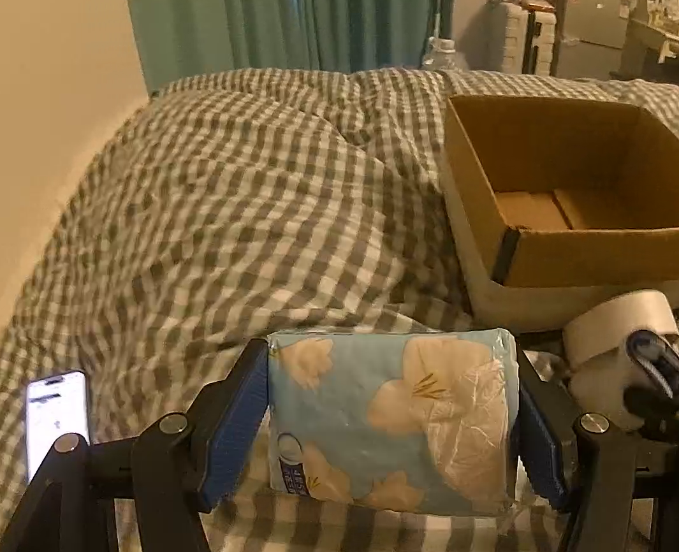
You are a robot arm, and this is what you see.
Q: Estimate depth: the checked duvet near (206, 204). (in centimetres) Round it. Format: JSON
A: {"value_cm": 29}
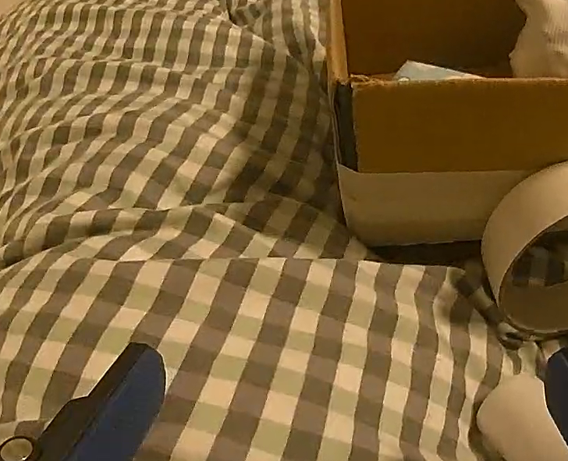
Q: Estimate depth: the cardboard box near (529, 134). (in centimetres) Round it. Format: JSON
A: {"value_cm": 17}
